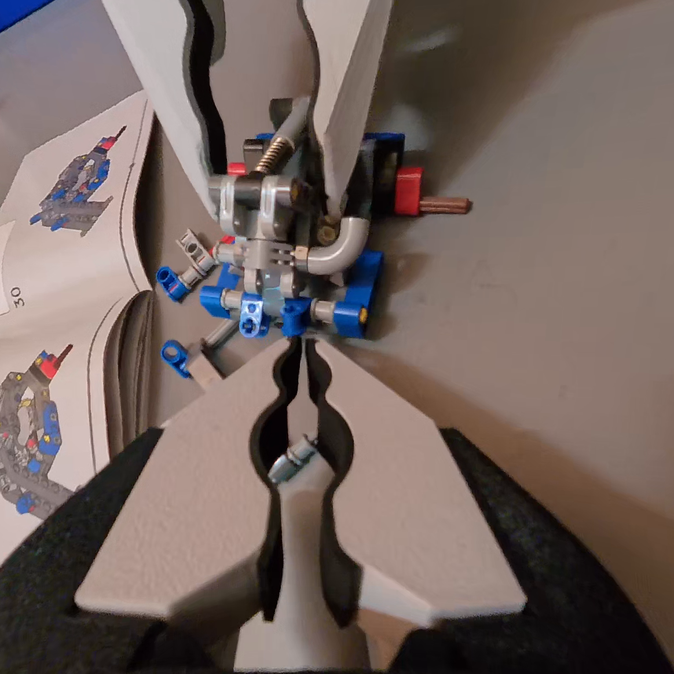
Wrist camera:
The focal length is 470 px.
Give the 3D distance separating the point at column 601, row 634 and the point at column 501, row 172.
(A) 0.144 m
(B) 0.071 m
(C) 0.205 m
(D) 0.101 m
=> (A) 0.144 m
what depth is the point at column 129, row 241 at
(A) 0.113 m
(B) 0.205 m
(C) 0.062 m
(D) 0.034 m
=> (B) 0.205 m
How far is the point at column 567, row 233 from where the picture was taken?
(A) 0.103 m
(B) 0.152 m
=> (B) 0.152 m
